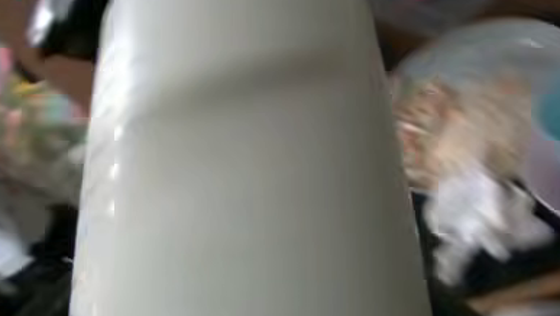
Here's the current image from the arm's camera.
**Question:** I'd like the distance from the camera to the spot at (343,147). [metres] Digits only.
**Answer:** 0.081

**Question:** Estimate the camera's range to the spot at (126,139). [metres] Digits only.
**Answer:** 0.081

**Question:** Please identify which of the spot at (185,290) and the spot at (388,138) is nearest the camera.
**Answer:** spot at (185,290)

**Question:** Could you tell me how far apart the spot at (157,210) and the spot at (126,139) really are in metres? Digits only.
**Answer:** 0.015

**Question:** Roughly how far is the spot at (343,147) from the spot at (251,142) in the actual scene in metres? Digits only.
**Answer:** 0.016

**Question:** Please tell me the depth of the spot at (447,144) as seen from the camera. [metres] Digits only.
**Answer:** 0.399

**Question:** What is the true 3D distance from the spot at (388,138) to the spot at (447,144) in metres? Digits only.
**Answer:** 0.331

